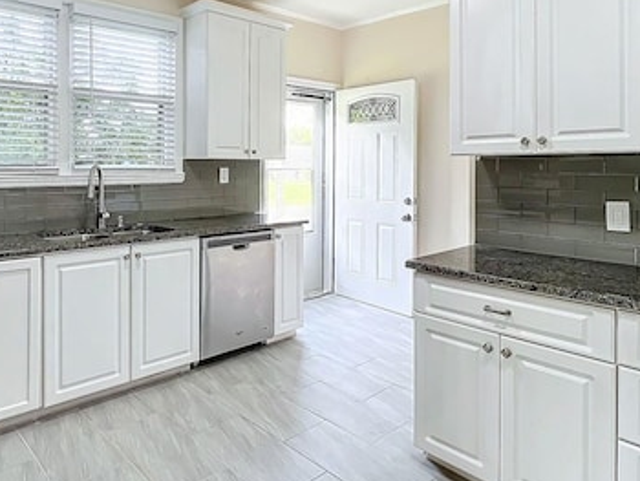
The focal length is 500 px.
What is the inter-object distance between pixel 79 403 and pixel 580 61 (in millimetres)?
2963

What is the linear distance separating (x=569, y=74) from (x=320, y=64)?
2.99 metres

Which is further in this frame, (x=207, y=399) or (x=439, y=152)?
(x=439, y=152)

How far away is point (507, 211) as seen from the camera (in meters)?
2.59

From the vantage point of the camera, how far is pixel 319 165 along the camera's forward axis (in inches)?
197

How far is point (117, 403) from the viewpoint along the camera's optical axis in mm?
2866

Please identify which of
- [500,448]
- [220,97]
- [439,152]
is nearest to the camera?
[500,448]

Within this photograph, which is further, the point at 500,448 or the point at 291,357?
the point at 291,357

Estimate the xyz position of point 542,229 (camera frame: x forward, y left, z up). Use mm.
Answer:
(2500, -1028, 76)

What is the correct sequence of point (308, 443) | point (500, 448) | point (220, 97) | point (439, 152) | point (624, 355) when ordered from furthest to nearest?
point (439, 152), point (220, 97), point (308, 443), point (500, 448), point (624, 355)

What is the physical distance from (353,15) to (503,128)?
2.76 meters

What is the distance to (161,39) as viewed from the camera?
3.40 m

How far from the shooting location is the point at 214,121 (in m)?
3.46

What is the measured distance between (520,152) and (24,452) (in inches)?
103

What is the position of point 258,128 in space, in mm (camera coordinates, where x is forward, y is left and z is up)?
(3779, 492, 885)

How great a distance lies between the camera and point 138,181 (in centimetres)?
339

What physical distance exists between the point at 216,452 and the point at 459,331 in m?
1.26

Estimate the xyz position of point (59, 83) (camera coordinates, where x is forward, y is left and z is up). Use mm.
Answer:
(2912, 1668, 1004)

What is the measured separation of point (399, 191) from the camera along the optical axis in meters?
4.47

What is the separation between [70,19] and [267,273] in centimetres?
217

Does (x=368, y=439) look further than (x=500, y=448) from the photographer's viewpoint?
Yes

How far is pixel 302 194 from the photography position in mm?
4952

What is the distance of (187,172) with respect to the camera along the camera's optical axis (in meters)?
3.73
